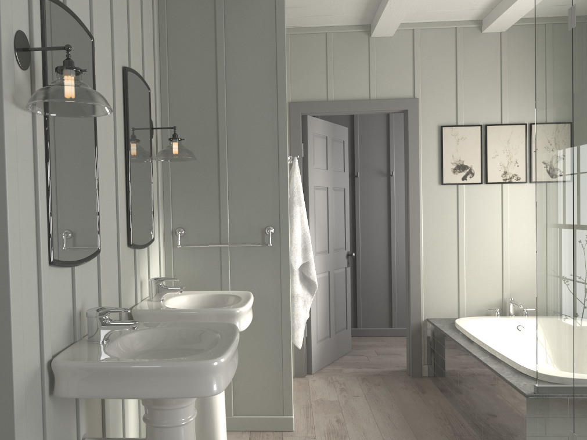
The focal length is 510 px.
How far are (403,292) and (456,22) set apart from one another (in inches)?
105

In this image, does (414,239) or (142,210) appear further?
(414,239)

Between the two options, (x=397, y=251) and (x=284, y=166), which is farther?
(x=397, y=251)

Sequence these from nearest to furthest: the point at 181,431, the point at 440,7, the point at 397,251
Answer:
the point at 181,431, the point at 440,7, the point at 397,251

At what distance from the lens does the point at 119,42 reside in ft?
7.51

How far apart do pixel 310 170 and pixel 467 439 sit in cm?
220

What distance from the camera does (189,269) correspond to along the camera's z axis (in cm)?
309

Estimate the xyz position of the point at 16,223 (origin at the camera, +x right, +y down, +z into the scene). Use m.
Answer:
(-0.75, 0.01, 1.34)

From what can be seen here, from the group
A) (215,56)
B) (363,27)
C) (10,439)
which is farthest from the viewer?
(363,27)

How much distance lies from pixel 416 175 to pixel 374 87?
2.51ft

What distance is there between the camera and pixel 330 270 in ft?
14.7

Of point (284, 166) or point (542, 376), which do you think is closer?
point (542, 376)

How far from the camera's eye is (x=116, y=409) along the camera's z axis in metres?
2.14

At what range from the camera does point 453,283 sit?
13.6 ft

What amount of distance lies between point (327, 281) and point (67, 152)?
307 cm

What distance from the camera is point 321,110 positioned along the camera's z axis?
4080 mm

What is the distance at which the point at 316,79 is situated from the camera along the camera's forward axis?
13.4ft

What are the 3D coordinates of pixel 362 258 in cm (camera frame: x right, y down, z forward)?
(72, 41, 544)

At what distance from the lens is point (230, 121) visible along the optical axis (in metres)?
3.07

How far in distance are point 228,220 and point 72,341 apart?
147 centimetres

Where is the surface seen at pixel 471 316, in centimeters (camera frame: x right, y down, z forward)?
(140, 76, 415)

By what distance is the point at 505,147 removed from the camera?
4.11 meters

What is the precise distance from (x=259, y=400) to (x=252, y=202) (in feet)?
3.95
